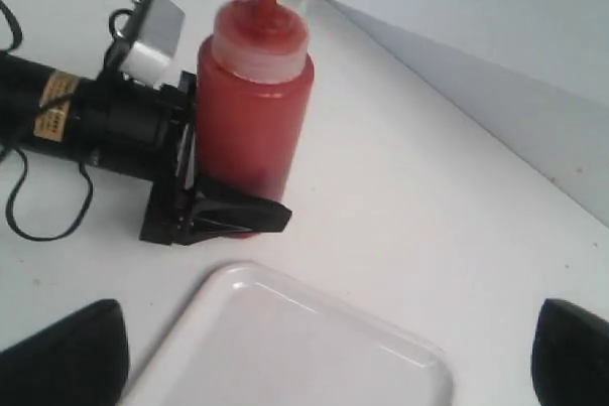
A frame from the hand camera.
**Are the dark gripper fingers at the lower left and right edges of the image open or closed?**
The gripper fingers are open, with a wide gap between them.

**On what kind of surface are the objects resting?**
A plain white surface

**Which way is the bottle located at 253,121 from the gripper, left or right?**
From what I can see, left.

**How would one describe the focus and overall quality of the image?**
The image is brightly lit but somewhat soft and blurry, with little fine detail.

